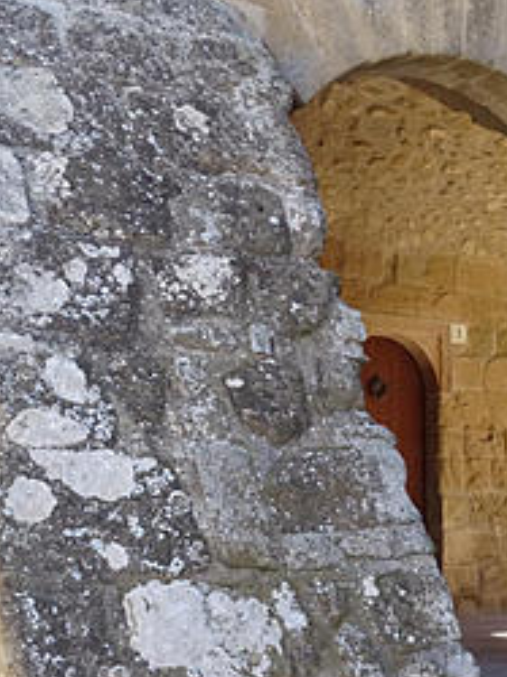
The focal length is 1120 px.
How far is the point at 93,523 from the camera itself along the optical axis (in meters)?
1.88

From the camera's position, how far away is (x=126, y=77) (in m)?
2.66

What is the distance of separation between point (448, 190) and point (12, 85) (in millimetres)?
5695

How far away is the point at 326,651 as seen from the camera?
6.28ft

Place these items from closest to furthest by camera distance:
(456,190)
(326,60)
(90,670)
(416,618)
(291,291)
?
(90,670) → (416,618) → (291,291) → (326,60) → (456,190)

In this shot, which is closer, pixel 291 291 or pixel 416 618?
pixel 416 618

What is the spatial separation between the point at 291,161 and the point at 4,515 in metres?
1.21

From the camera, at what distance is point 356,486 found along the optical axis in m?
2.17

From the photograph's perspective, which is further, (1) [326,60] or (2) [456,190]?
(2) [456,190]

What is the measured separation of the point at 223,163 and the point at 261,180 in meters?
0.09

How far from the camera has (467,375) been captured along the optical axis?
887cm

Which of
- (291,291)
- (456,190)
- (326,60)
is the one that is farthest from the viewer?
(456,190)

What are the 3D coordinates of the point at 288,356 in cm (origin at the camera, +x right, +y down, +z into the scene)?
(7, 4, 231)

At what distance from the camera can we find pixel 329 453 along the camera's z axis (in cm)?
220

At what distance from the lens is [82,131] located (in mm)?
2450

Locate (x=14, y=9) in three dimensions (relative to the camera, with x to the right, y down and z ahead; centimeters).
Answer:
(-53, -72, 268)

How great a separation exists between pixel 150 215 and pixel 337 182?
5.29 meters

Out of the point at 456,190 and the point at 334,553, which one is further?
the point at 456,190

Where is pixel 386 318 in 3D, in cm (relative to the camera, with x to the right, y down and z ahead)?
(101, -14, 861)

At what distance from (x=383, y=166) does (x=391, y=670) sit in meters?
5.66

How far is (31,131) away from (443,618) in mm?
1284

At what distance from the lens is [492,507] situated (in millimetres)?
8645

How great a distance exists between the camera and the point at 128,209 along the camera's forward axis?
7.71ft
